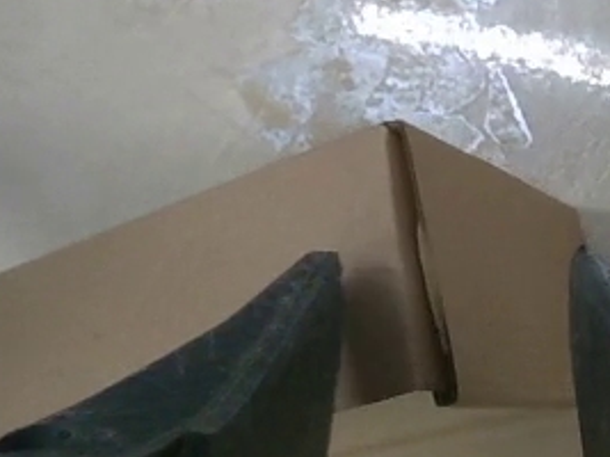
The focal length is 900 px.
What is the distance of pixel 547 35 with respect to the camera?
23.4 cm

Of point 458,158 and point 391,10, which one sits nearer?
point 458,158

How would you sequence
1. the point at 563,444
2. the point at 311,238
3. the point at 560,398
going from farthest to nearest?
the point at 563,444
the point at 560,398
the point at 311,238

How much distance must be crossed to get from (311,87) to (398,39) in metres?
0.032

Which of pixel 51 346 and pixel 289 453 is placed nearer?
pixel 289 453

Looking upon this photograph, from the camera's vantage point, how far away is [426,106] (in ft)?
0.834

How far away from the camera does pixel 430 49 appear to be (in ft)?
0.830

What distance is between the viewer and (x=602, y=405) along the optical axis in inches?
4.44

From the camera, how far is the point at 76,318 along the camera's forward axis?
196mm

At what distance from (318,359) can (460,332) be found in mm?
29

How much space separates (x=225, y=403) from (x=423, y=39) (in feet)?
0.604

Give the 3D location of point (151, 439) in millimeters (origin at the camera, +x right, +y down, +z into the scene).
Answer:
(-12, 17, 78)

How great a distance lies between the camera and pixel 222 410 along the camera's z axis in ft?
0.286

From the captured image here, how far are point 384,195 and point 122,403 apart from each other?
0.075 meters

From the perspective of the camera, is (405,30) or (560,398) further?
(405,30)

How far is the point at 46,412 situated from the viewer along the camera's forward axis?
196 millimetres

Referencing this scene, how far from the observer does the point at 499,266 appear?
17.4cm

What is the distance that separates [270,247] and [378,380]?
35 millimetres

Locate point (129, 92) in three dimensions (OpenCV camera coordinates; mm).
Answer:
(-58, -46, 315)

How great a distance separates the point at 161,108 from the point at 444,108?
103mm

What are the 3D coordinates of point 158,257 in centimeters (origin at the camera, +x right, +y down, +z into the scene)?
(-2.8, 0.5, 18.6)

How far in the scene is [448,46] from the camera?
0.819ft

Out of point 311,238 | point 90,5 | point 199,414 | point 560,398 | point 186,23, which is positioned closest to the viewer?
point 199,414
